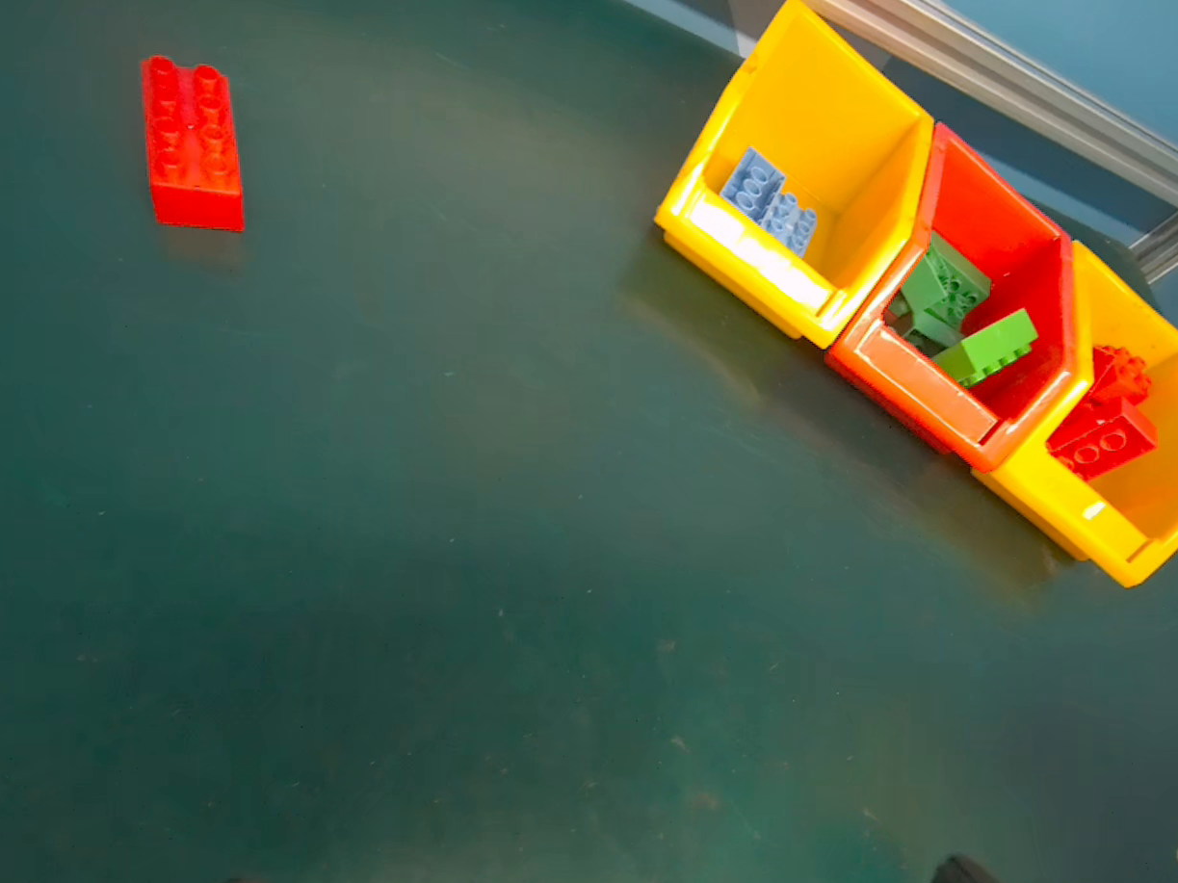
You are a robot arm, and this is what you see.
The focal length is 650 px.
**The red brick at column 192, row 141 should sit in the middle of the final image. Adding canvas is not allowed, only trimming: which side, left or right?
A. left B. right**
B.

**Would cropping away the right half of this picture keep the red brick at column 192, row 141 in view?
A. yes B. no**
A.

